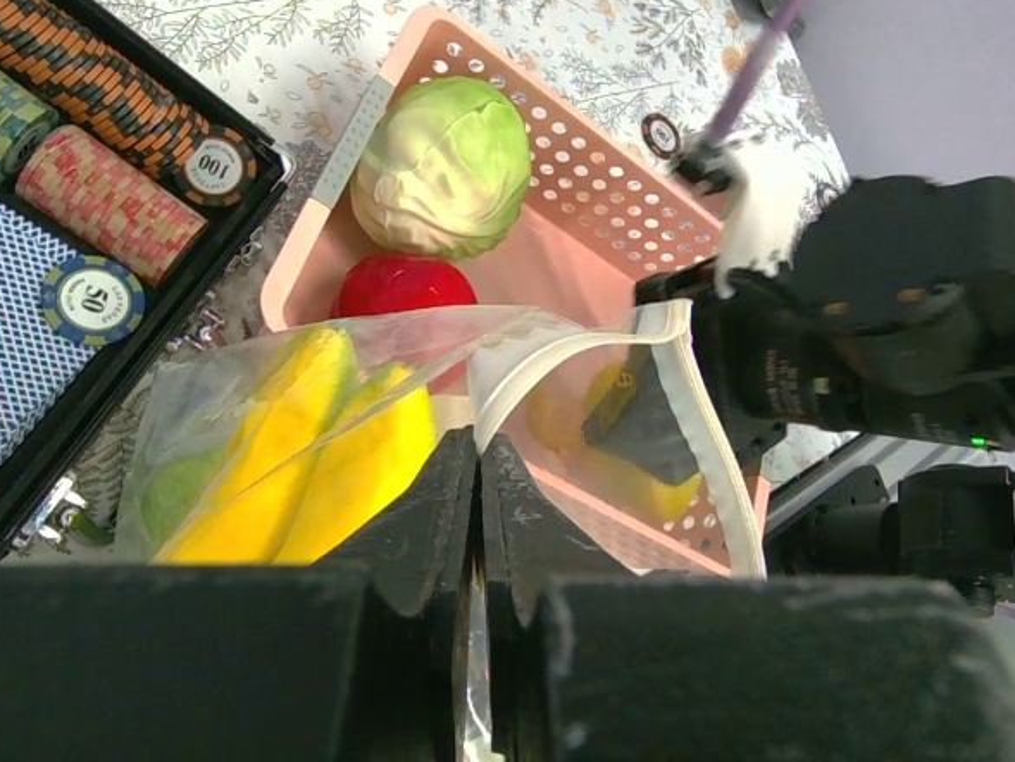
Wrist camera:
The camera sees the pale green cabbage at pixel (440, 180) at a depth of 35.1 cm.
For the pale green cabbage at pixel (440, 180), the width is 8.0 cm.
